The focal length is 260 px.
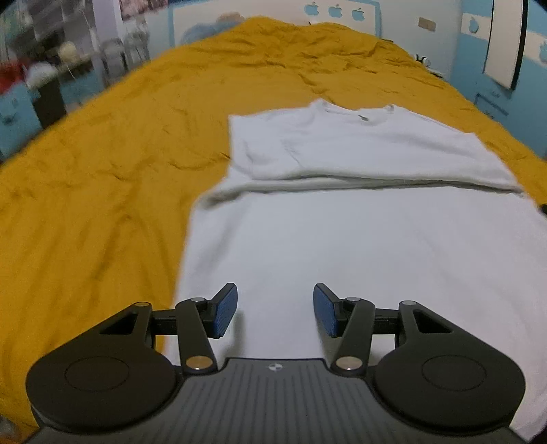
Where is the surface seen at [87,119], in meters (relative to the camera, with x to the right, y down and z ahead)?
(-0.573, -0.332, 0.577)

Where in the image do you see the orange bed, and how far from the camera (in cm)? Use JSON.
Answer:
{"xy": [103, 171], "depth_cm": 33.2}

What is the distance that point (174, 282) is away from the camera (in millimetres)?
202

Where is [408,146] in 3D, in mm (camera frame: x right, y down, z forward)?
(240, -147, 400)

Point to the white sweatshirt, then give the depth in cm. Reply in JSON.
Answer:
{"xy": [359, 219], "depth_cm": 25.9}

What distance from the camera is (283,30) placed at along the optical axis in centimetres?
117.2

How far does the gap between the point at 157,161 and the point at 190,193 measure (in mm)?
109

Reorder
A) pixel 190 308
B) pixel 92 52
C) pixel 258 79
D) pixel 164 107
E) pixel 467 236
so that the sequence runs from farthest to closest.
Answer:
1. pixel 92 52
2. pixel 258 79
3. pixel 164 107
4. pixel 467 236
5. pixel 190 308

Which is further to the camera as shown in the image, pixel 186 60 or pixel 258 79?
pixel 186 60

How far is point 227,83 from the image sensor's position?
0.685 m

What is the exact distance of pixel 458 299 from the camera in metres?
0.175

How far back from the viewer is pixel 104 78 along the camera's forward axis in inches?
56.56

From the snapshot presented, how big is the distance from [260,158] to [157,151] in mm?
171

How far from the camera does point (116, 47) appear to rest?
131.8cm

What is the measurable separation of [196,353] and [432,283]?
206 millimetres

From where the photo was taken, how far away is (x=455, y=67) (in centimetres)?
150.1

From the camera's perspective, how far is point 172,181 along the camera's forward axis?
0.306 m

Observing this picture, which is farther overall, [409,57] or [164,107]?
[409,57]

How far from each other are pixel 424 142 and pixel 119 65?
2.131 m
